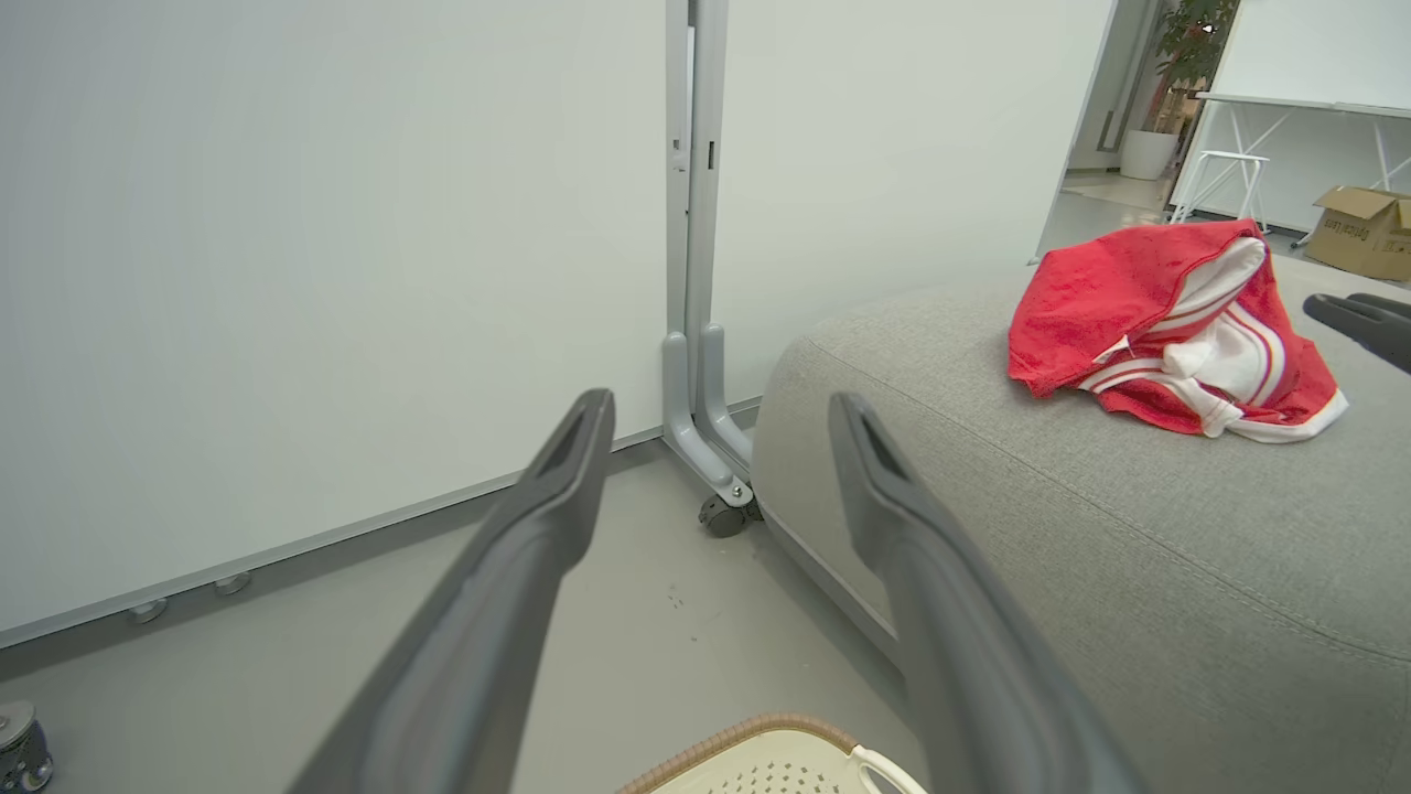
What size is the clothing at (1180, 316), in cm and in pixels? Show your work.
Actual span: about 16.5 cm
Edges: (1174, 432), (1186, 224)
Span in the image = sqrt((1186 - 1174)^2 + (432 - 224)^2) = 208 px
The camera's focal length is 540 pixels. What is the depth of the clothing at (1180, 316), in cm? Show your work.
Distance from the camera = focal length * actual span / span in the image = 540 * 16.5 / 208 = 42.8 cm
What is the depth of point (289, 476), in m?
0.592
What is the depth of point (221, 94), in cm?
43.4
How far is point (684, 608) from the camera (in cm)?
66.2
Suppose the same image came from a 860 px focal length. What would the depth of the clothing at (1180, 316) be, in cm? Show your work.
Distance from the camera = focal length * actual span / span in the image = 860 * 16.5 / 208 = 68.2 cm
